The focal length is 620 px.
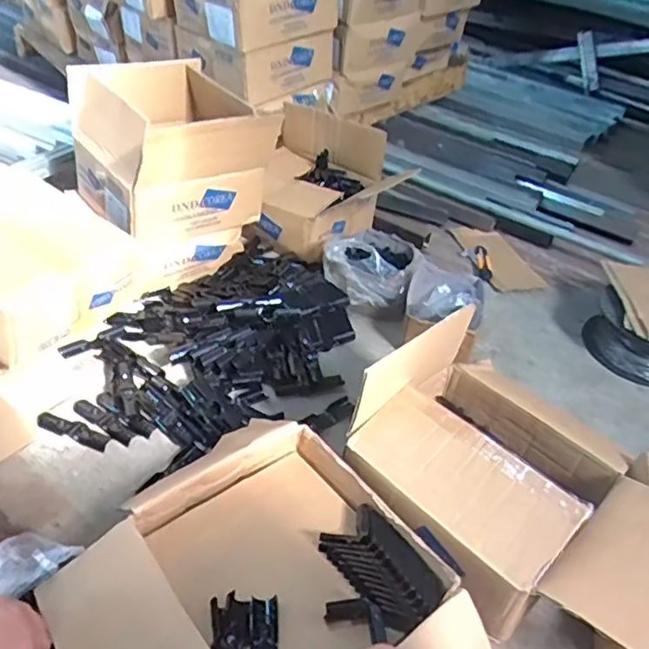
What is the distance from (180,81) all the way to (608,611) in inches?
49.28

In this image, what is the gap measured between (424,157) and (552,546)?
1366 mm

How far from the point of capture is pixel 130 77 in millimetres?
1254

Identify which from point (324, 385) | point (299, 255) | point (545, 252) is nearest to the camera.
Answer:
point (324, 385)

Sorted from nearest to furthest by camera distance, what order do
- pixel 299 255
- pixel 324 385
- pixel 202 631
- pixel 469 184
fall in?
1. pixel 202 631
2. pixel 324 385
3. pixel 299 255
4. pixel 469 184

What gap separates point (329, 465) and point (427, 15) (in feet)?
4.72

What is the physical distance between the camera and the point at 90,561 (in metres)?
0.71

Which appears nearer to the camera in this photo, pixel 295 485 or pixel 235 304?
pixel 295 485

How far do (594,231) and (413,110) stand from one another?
75.0 cm

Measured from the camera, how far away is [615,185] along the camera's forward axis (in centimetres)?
207.3

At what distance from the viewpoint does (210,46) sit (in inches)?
57.80

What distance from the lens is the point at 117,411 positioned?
41.38 inches

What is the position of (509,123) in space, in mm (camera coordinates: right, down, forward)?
(718, -779, 2396)

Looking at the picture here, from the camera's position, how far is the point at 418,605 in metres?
0.74

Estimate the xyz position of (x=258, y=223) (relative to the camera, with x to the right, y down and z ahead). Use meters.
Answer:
(-0.155, -0.239, 1.453)

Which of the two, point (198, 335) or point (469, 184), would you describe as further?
point (469, 184)

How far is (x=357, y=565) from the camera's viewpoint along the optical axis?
0.78 m

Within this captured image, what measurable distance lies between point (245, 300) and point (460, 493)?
1.952ft

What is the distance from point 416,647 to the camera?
708 millimetres

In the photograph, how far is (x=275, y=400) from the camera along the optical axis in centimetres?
111.8

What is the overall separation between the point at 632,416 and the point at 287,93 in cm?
109.8

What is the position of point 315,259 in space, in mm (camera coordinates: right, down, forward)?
(-22, -154, 1465)

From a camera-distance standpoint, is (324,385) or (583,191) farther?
(583,191)
